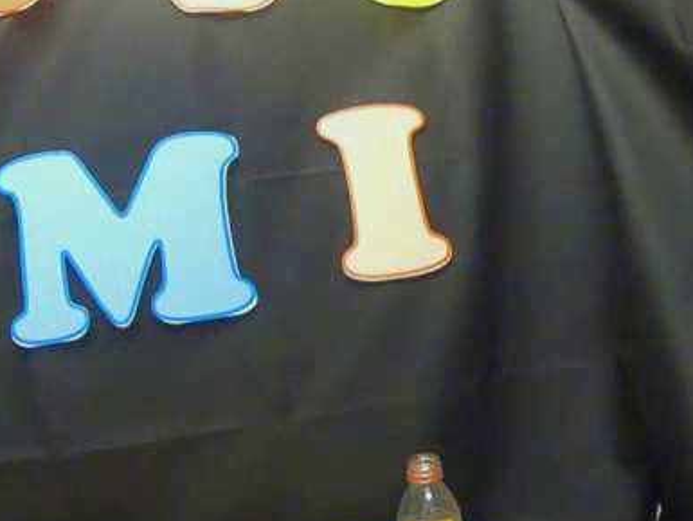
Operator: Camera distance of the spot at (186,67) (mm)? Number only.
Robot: 839
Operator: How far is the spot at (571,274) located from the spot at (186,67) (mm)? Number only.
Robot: 678
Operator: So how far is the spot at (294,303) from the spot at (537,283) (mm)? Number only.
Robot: 357
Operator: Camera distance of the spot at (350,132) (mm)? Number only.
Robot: 866
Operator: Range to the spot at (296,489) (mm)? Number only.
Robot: 765
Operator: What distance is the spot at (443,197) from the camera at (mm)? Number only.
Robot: 884
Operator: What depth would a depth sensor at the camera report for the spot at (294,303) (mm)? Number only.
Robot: 811
